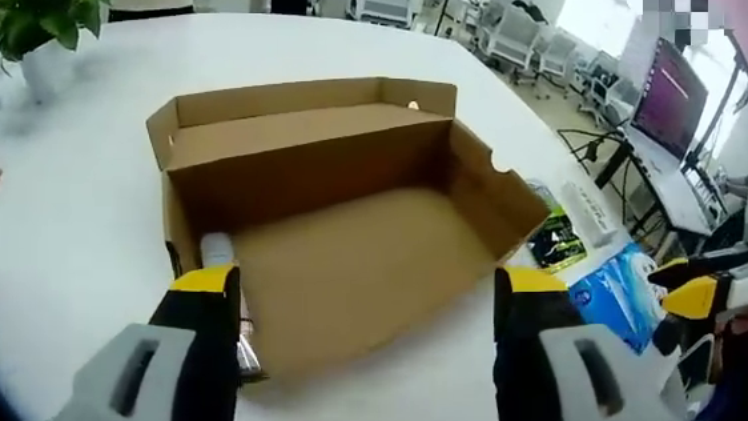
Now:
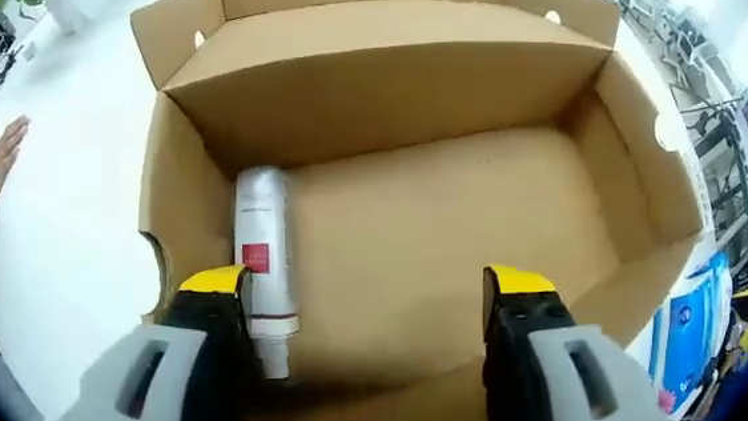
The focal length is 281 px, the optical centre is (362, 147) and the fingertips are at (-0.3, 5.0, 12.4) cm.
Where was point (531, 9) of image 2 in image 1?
[399, 102]
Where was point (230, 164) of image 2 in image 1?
[197, 229]
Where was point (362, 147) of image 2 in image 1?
[282, 214]
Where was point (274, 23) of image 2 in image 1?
[218, 130]
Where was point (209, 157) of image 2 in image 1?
[187, 222]
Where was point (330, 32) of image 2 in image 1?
[252, 138]
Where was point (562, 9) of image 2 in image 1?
[419, 98]
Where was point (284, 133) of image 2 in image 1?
[232, 206]
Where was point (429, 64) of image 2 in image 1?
[323, 154]
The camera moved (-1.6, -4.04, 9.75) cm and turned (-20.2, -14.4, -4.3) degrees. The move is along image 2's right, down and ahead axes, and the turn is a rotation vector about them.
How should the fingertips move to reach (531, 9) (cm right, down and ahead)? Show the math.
In image 1: (399, 102)
Lens distortion: too large to triangulate
Depth by eye: about 21.8 cm
Right of the camera: about 16.8 cm
Down from the camera: about -13.6 cm
From the fingertips = (right, down, depth) - fingertips = (16.8, -13.6, 21.8) - (-0.3, 5.0, 12.4) = (17.1, -18.6, 9.4) cm
Would the fingertips close on that exact spot? no
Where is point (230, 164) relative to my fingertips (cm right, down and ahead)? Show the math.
In image 1: (197, 229)
Lens distortion: too large to triangulate
Depth by eye: about 15.5 cm
Right of the camera: about -7.9 cm
Down from the camera: about 1.0 cm
From the fingertips = (right, down, depth) - fingertips = (-7.9, 1.0, 15.5) - (-0.3, 5.0, 12.4) = (-7.6, -4.0, 3.1) cm
Would the fingertips close on that exact spot? no
